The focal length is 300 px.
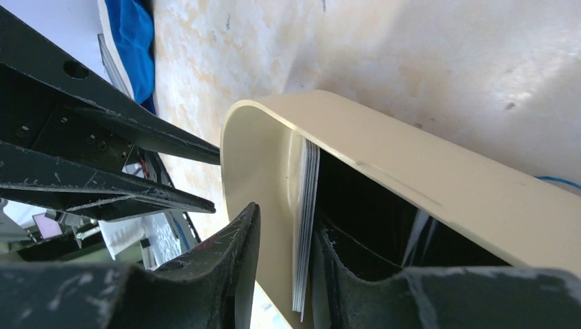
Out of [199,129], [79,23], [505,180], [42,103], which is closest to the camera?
[505,180]

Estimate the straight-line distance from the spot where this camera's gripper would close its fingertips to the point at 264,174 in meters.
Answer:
0.024

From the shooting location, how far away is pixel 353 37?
11.9 cm

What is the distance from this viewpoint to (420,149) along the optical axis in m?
0.084

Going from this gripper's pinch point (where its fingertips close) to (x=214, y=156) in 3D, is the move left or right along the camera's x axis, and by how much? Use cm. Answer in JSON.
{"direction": "left", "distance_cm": 3.5}

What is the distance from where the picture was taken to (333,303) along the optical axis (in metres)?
0.068

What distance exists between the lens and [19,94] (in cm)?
13.4

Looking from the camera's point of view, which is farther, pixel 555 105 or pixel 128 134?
pixel 128 134

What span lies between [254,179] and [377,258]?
94 millimetres

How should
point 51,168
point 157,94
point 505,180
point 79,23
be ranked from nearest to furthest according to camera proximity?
point 505,180
point 51,168
point 157,94
point 79,23

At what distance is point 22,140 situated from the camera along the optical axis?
13.9cm

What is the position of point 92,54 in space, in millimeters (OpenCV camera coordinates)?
(-470, -266, 695)

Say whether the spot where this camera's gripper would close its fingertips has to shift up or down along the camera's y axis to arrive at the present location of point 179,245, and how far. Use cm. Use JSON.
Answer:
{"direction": "down", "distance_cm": 11.7}

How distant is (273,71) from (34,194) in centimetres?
13.7

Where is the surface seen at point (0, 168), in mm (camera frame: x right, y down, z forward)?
(-114, 1, 115)

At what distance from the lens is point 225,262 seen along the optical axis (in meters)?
0.076

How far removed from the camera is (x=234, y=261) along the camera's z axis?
0.269ft

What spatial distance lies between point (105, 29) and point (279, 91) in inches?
23.53

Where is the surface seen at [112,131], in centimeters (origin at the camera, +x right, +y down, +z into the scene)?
(-9.6, -1.9, 15.8)

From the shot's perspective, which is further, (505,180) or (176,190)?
(176,190)

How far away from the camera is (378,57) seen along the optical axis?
0.112 m

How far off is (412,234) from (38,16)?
2.601ft

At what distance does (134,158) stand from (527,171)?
576 mm

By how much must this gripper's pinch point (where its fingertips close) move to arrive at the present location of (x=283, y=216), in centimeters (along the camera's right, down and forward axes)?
(0.0, 0.9, 2.7)

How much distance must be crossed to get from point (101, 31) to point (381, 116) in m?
0.785

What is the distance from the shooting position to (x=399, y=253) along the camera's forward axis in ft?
0.404

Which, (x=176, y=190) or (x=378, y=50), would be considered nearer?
(x=378, y=50)
